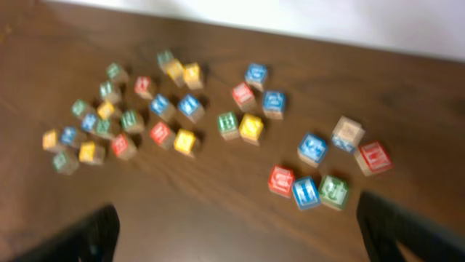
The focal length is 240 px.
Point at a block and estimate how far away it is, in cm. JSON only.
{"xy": [372, 156], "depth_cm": 31.9}
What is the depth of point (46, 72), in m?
0.613
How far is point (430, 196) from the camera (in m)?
0.312
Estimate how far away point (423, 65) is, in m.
0.374
